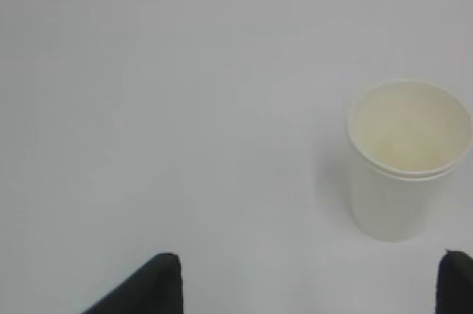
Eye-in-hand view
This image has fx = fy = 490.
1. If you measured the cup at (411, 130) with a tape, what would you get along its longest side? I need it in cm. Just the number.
9.9
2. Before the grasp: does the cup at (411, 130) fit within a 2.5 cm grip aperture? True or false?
False
